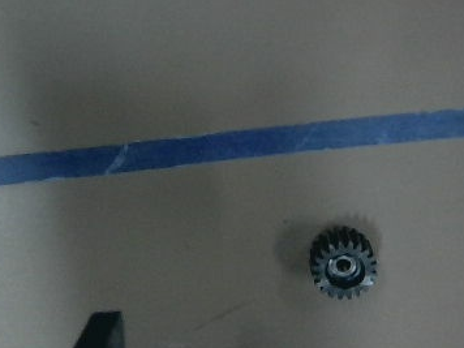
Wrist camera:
Query: Align with the small dark bearing gear located at column 342, row 262: left or right?
Result: right
Query: Please estimate how far the small dark bearing gear located at column 342, row 262 lies ahead of the gripper tips along its pointing axis. Use centimeters. Roughly is fine. Leave out the unit.
Result: 5
